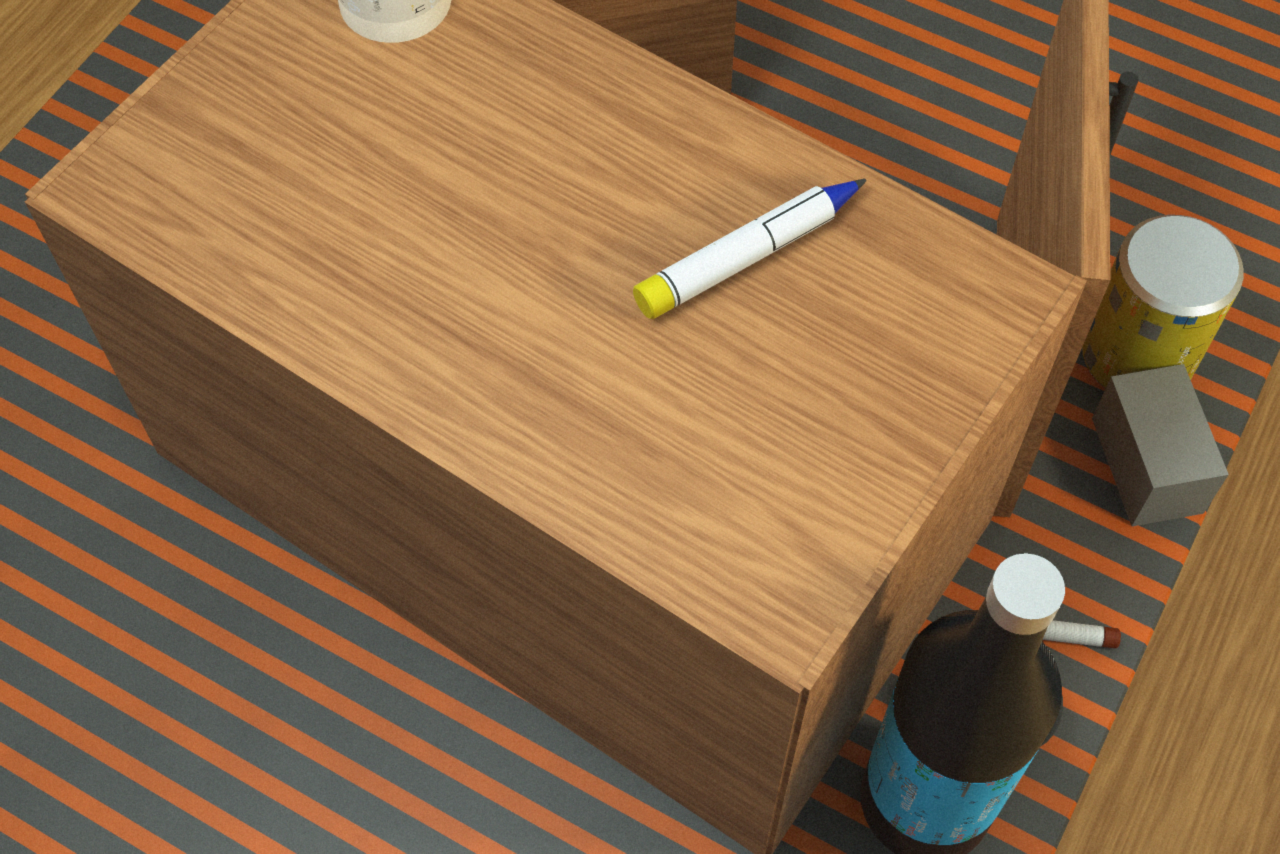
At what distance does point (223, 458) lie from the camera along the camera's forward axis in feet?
3.304

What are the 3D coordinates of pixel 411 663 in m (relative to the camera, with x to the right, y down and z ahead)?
(-0.136, 0.141, 1.025)

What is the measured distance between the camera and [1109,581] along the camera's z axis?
41.32 inches

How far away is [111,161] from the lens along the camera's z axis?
87.3cm

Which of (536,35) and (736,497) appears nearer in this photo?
(736,497)

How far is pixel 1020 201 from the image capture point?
1075mm

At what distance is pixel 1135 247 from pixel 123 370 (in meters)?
0.603

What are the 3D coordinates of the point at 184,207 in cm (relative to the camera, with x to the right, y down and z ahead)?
(-22.8, -11.0, 85.9)

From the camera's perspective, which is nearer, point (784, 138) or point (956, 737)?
point (956, 737)

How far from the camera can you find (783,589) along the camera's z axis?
2.484ft

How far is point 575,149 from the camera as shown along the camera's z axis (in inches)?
34.47

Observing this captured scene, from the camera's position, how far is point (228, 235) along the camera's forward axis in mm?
850

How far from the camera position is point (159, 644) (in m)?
1.032

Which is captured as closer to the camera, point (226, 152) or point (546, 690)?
point (226, 152)

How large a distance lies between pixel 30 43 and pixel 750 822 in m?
1.691

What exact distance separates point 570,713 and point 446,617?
0.089 metres

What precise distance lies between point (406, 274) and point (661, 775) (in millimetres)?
322
